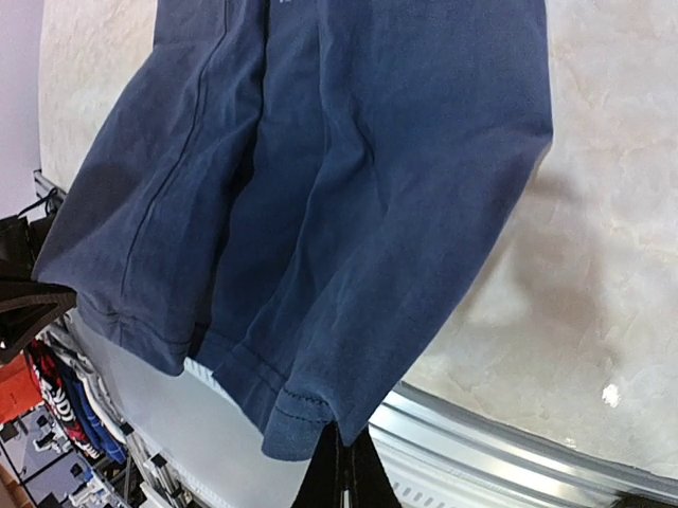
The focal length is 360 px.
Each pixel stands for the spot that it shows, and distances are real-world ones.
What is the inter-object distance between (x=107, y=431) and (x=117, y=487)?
268.3cm

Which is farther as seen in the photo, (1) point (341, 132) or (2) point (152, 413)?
(2) point (152, 413)

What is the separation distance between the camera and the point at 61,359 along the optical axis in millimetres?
586

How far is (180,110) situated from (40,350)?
0.71 meters

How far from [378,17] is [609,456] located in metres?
0.30

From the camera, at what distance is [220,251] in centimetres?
22.1

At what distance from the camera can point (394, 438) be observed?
252 mm

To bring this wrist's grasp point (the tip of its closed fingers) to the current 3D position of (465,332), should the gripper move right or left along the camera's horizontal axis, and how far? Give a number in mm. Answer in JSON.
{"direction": "right", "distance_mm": 71}

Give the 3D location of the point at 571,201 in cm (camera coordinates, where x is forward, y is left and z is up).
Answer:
(14.7, -11.0, 2.4)

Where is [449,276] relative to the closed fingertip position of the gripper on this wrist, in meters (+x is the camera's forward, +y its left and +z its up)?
(0.039, -0.040, 0.044)

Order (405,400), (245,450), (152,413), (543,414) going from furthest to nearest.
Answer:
(152,413), (245,450), (405,400), (543,414)

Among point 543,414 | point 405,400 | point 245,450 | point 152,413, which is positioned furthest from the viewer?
point 152,413

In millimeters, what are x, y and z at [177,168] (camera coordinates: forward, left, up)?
(199, 98, 51)

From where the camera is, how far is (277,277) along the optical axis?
8.78 inches

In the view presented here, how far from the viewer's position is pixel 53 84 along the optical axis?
368 millimetres

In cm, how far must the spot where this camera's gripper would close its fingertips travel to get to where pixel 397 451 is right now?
19.7

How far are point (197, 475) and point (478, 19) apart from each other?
0.71m

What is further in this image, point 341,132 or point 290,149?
point 290,149

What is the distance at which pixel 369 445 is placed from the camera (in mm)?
78

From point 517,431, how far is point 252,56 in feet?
0.95

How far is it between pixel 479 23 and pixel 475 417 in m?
0.23

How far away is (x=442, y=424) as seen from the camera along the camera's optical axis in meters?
0.23

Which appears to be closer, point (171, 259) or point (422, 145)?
point (422, 145)

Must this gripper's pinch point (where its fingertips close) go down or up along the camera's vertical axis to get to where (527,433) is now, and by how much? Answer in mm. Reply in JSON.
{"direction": "down", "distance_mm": 66}

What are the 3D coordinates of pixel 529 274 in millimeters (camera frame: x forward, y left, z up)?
(169, -97, -11)

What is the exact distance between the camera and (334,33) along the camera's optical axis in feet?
0.52

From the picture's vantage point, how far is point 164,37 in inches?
8.72
